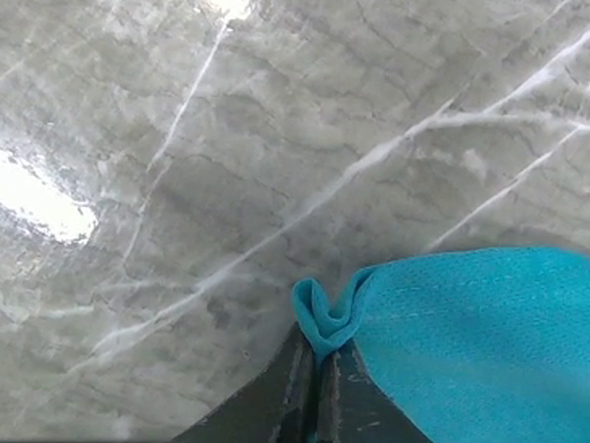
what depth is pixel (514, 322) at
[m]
0.17m
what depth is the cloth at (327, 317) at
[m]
0.14m
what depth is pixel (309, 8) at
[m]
0.16m
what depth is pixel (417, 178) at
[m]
0.17m
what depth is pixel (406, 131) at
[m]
0.17m
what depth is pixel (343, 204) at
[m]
0.17m
